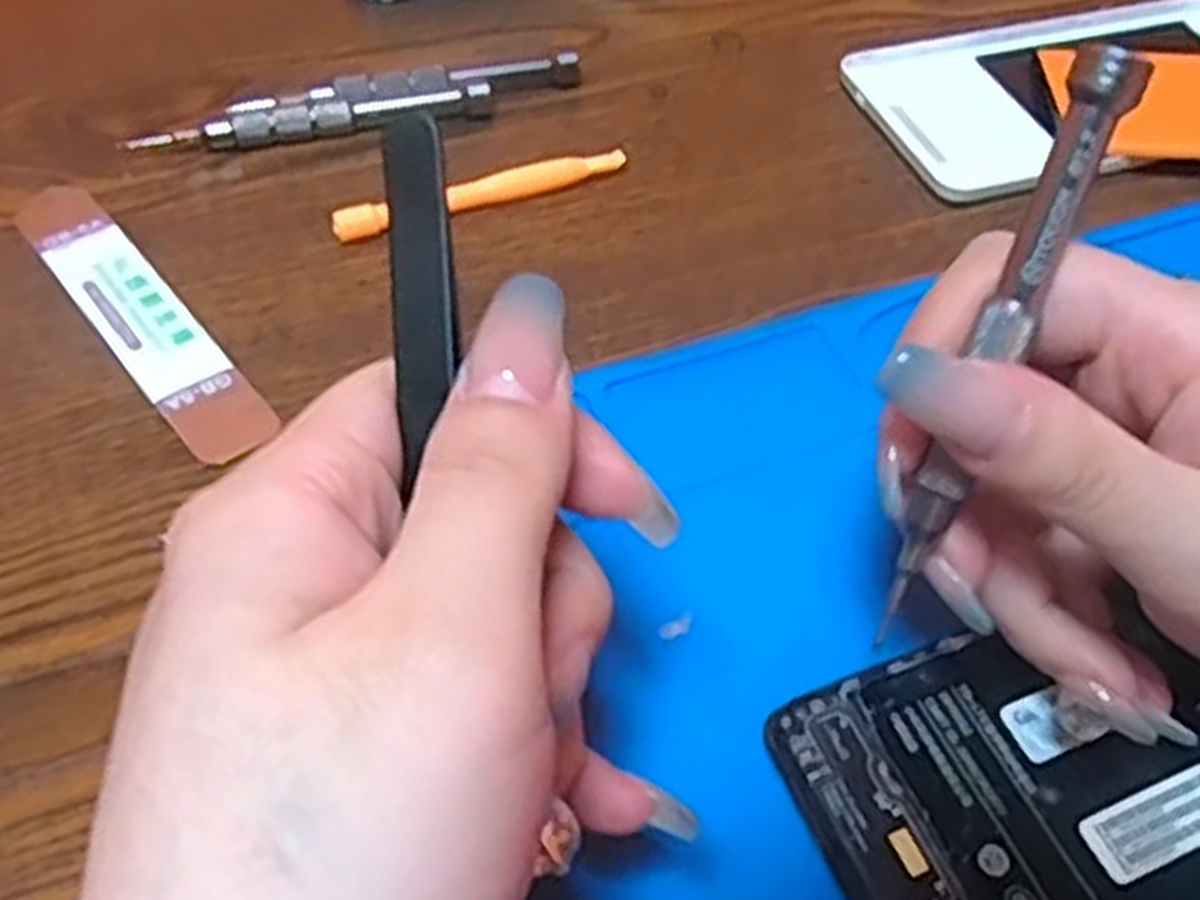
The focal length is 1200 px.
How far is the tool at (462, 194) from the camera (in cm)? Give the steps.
Edges: (332, 229), (626, 156)
Actual size across the view ~ 8.5 cm
Size in pixels = sqrt((626 - 332)**2 + (229 - 156)**2) = 303 px
Distance from the camera = focal length * actual size / size in pixels = 1200 * 8.5 / 303 = 33.7 cm
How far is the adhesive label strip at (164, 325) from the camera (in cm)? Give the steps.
Edges: (35, 194), (249, 451)
Actual size across the view ~ 8.4 cm
Size in pixels = sqrt((249 - 35)**2 + (451 - 194)**2) = 334 px
Distance from the camera = focal length * actual size / size in pixels = 1200 * 8.4 / 334 = 30.2 cm
